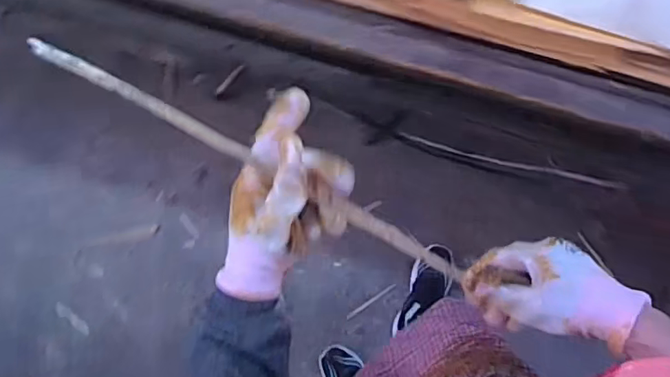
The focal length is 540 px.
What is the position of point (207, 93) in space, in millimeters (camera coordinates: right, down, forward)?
(-327, -244, 1393)

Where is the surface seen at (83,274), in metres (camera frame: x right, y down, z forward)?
(-0.682, 0.234, 1.475)

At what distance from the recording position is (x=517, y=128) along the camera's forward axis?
131.7 cm

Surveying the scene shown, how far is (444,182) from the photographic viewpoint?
1.479 meters

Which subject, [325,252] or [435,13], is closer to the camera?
[435,13]

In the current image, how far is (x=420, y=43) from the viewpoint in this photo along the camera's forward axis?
75.8 centimetres

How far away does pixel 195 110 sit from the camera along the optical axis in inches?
55.40

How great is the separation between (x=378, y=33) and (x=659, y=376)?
0.602 meters

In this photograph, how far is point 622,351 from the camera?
0.427 meters

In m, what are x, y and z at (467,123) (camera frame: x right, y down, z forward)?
(0.336, -0.165, 1.380)

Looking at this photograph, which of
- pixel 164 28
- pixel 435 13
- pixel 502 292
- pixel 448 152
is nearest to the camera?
pixel 502 292

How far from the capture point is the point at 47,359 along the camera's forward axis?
1.421m

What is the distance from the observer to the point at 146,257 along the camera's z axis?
61.05 inches

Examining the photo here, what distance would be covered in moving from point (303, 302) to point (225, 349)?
104.9 centimetres

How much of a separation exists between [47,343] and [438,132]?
45.96 inches

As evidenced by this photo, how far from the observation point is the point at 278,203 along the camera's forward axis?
0.421 meters

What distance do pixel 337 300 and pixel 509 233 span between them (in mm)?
490

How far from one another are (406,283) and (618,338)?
3.215ft

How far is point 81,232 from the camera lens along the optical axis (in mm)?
1552

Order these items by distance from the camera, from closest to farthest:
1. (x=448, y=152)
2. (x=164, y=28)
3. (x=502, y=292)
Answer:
(x=502, y=292), (x=164, y=28), (x=448, y=152)

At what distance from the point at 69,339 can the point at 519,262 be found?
132.6 centimetres

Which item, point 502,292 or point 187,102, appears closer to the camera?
point 502,292

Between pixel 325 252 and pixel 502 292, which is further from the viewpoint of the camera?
pixel 325 252
